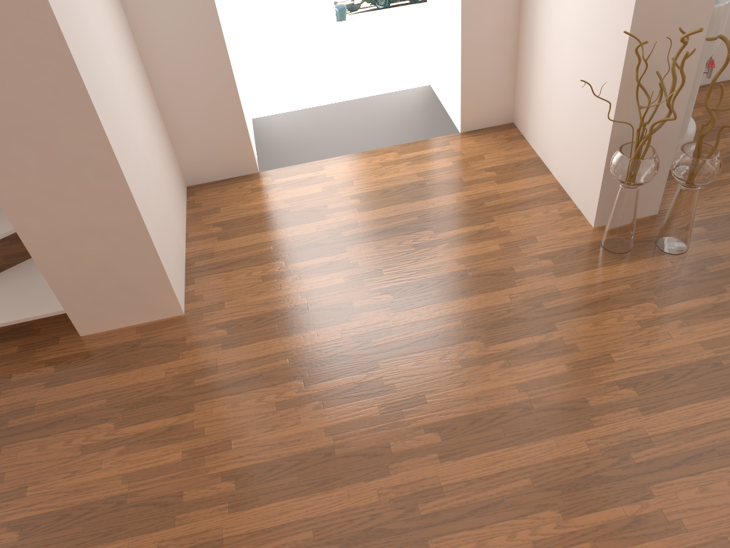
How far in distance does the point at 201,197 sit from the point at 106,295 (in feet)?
3.50

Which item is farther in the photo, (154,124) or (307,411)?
(154,124)

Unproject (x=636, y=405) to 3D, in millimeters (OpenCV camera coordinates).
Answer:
(1053, 511, 2454)

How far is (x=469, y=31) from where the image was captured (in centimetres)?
359

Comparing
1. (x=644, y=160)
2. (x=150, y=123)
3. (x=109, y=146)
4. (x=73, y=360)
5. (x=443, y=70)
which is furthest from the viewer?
(x=443, y=70)

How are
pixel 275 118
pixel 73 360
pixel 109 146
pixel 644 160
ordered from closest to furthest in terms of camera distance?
pixel 109 146 < pixel 644 160 < pixel 73 360 < pixel 275 118

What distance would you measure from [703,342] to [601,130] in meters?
1.05

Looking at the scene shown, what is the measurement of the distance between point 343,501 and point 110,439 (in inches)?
40.1

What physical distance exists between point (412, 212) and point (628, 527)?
6.27ft

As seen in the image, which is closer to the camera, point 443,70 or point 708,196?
point 708,196

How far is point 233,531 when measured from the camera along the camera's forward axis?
7.38ft

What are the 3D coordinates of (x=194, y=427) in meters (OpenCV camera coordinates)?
(-0.70, 0.63, 2.59)

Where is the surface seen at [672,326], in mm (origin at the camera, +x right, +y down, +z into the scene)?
(1323, 225, 2720)

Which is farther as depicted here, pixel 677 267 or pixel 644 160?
pixel 677 267

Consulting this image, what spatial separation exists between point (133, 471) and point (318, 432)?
28.9 inches

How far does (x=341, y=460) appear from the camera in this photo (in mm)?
2412

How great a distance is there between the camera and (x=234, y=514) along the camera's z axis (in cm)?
229

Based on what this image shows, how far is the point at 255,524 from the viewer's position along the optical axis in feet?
7.42

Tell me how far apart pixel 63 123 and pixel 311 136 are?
8.07ft

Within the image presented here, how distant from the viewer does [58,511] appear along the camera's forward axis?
238cm

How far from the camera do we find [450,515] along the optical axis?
2211 mm

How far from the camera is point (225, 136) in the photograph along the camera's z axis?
12.2ft

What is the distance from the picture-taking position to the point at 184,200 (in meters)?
3.72
